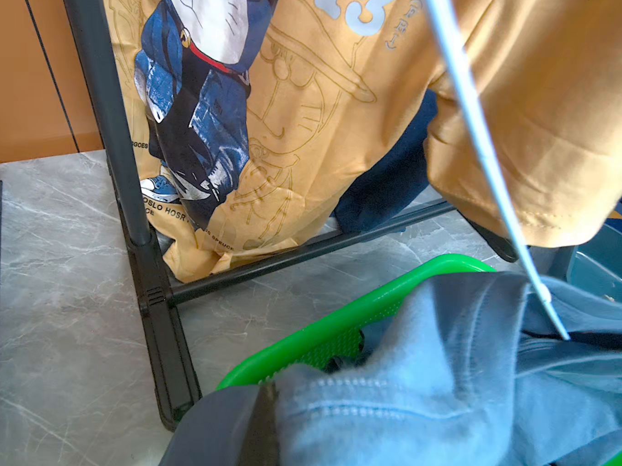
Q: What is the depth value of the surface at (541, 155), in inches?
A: 6.9
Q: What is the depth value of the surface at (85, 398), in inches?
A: 11.0
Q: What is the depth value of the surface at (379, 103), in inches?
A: 8.3
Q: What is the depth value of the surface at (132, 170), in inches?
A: 10.7
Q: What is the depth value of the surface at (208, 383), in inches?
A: 12.6
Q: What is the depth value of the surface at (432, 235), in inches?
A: 21.7
